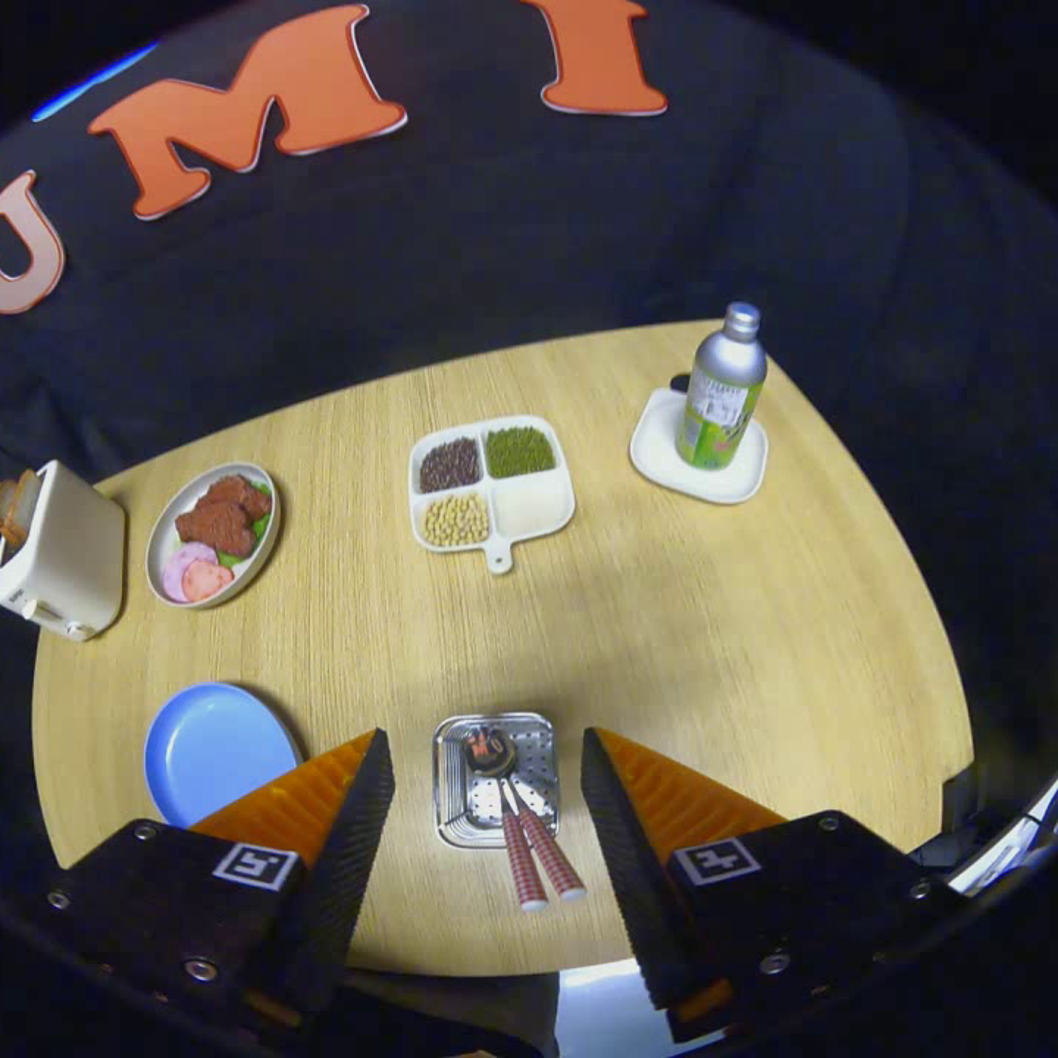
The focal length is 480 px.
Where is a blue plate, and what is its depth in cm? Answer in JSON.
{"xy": [221, 747], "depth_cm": 37.2}
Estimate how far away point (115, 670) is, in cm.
44.8
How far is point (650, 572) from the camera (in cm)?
39.5
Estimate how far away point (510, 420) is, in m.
0.502
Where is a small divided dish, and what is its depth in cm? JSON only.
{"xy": [528, 501], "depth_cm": 44.3}
